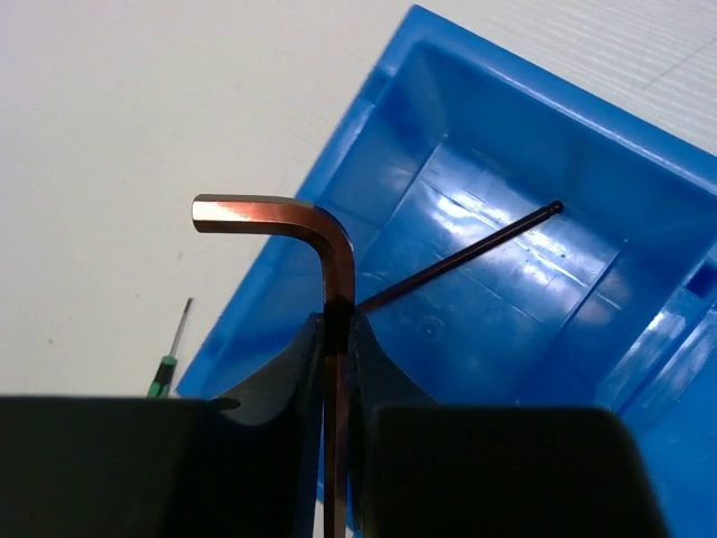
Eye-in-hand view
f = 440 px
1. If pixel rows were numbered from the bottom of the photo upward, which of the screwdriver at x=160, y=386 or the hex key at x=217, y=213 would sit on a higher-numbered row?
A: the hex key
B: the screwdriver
A
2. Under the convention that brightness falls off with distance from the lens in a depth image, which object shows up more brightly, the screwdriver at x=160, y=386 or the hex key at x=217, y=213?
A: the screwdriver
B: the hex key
B
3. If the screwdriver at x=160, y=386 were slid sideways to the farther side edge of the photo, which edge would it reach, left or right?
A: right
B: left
A
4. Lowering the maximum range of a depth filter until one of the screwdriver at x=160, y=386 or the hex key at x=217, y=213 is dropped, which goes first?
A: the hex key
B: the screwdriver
B
